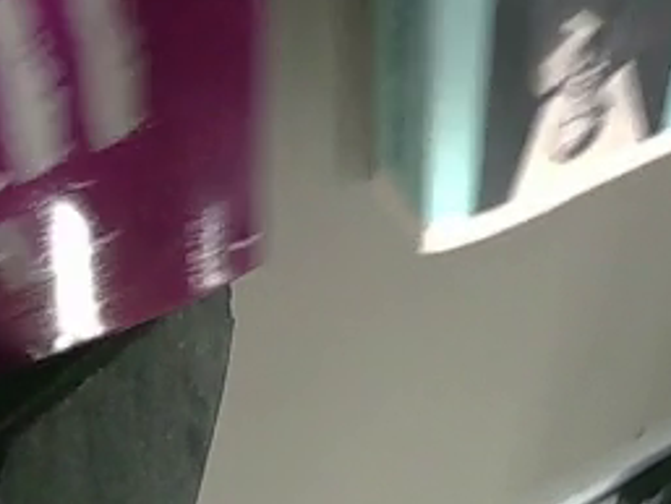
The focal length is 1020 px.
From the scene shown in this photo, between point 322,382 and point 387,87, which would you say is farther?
point 322,382

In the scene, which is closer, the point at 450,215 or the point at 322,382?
the point at 450,215

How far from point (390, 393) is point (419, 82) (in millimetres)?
101

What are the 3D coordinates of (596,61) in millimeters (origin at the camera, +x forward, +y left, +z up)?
(164, -43, 32)

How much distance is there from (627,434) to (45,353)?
10.85 inches

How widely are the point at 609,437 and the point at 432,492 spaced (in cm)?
8.0

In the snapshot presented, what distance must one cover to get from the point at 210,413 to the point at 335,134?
0.05 meters

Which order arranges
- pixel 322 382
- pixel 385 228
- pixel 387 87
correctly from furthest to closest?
1. pixel 322 382
2. pixel 385 228
3. pixel 387 87

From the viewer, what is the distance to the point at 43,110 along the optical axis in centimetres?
8.3

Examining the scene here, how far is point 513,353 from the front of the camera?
0.848 ft

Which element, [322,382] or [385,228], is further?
[322,382]

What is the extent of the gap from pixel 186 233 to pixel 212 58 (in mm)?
19

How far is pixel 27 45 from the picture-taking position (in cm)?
7.9

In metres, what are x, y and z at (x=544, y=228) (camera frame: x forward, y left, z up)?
(0.228, -0.047, 0.005)

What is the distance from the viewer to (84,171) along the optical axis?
0.09 meters

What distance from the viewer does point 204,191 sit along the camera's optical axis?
100mm

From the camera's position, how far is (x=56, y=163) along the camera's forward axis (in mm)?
87

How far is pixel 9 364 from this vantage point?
0.327 ft

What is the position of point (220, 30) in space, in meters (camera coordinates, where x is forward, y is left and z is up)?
(0.088, 0.010, 0.019)

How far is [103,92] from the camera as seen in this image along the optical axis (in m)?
0.09

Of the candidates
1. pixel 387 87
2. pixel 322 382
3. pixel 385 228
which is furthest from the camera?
pixel 322 382

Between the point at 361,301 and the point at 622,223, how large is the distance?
7.8cm

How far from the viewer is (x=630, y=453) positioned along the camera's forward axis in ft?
1.15
